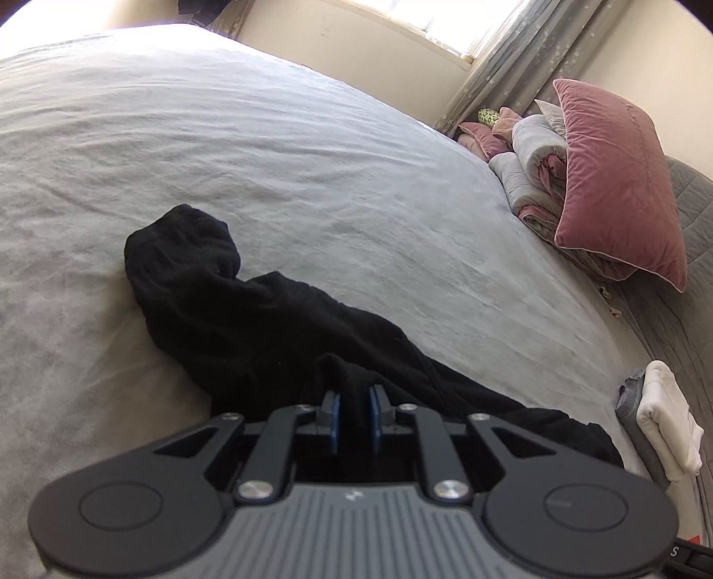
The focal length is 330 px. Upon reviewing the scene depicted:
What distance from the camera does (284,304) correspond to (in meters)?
0.162

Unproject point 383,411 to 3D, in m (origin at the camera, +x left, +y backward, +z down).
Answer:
(-0.010, -0.107, 0.032)

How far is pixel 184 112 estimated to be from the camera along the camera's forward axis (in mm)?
342

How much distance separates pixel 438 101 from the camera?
1.894 meters

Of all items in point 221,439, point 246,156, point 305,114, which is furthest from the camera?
point 305,114

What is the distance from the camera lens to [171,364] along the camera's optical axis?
0.494 feet

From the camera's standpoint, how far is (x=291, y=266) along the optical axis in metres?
0.243

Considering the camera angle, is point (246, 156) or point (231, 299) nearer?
point (231, 299)

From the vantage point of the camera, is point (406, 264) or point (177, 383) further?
point (406, 264)

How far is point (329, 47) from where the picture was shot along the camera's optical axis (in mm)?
1719

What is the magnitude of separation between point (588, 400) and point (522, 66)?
89.32 inches

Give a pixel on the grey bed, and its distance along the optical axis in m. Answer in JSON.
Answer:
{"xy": [268, 146], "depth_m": 0.367}

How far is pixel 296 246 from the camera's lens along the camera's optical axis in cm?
26.2

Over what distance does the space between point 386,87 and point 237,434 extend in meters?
2.399

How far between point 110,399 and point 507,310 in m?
0.398

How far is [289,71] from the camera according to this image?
0.857m

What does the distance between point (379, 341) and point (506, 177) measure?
3.320ft

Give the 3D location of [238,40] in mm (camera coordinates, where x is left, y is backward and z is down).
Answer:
(819, -1656, -1943)
